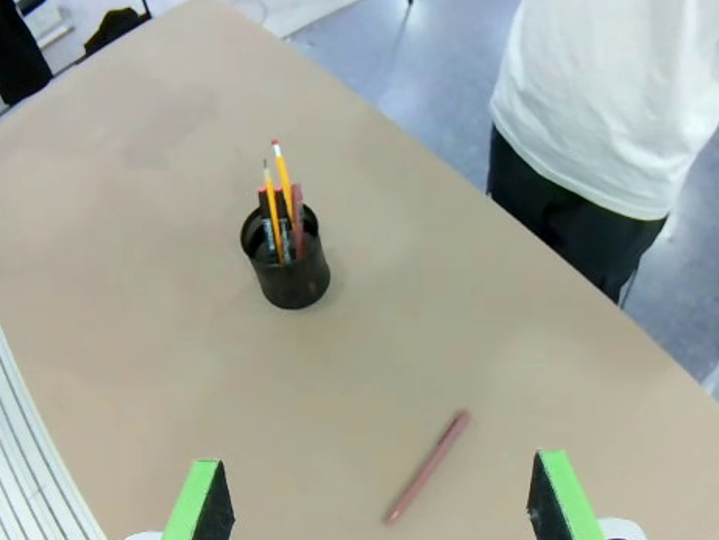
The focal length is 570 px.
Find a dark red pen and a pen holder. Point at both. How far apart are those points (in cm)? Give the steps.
Dark red pen: at (428, 465), depth ≈ 54.4 cm
Pen holder: at (289, 267), depth ≈ 56.2 cm
Gap in the image plane ≈ 24.0 cm
Depth gap = 56.2 - 54.4 = 1.8 cm
Straight-line distance = √(gap in the image plane² + depth gap²) = √(24.0² + 1.8²) = 24.1 cm
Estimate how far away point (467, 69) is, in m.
2.166
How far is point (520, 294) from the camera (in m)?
0.629
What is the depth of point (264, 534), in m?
0.527
